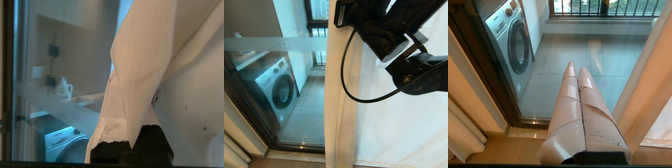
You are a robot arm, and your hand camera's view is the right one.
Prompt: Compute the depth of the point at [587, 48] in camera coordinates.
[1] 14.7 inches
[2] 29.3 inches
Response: 2

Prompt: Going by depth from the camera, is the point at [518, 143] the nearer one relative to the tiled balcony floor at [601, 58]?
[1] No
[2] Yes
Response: 1

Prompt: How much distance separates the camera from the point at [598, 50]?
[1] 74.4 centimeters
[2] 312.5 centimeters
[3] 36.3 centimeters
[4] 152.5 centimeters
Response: 1

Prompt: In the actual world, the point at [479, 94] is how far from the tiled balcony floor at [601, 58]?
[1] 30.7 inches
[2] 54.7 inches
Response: 1

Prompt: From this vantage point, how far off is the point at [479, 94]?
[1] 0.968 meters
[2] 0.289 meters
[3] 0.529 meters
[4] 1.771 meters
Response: 1

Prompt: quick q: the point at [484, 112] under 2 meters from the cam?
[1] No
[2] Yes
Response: 2

